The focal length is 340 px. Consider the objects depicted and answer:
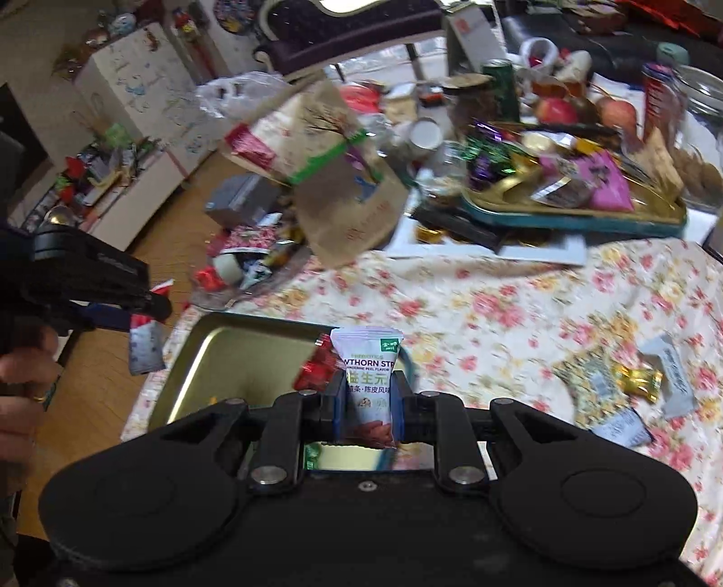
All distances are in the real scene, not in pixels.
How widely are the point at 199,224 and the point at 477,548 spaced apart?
164.3cm

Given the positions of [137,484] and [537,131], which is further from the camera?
[537,131]

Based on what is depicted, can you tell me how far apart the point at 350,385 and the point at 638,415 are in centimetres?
23.5

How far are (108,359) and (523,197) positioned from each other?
1454mm

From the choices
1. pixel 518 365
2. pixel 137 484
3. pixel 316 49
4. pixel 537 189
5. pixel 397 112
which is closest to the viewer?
pixel 137 484

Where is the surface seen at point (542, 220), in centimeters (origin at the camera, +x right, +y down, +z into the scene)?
(18.0, -7.9, 31.3)

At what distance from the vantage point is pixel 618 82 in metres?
0.520

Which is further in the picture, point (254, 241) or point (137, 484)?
point (254, 241)

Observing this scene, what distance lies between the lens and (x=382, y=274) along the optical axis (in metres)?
0.370

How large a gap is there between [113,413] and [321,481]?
3.998 feet

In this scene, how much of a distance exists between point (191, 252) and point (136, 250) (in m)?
0.648

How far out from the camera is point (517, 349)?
28.6 centimetres

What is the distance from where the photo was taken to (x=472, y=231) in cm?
35.6

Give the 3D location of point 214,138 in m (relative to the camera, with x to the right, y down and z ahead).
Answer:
(-1.160, -1.181, 2.128)

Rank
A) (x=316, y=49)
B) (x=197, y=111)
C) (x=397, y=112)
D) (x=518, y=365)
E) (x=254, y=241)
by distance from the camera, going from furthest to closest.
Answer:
(x=197, y=111) > (x=316, y=49) > (x=397, y=112) > (x=254, y=241) > (x=518, y=365)

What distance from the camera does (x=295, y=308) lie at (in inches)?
15.91

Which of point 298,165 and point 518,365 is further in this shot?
point 298,165

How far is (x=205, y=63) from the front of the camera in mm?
1651

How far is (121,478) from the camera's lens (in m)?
0.044

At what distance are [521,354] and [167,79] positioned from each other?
2.576 meters

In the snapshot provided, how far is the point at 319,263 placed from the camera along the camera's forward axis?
1.415 feet

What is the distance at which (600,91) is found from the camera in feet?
1.719

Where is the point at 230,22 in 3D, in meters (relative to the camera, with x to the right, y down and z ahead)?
(-0.976, -1.914, 1.617)
